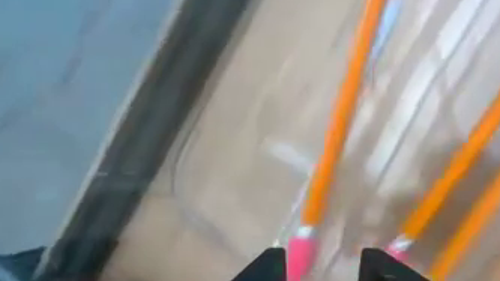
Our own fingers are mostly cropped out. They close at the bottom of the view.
Tell me how much farther the gripper must advance to line up with the orange pencil near (x=301, y=247).
Answer:
The orange pencil near (x=301, y=247): 11.3 cm.
gripper axis vs the orange pencil near (x=301, y=247): inside 2 cm? Reply YES or NO.
Answer:
NO
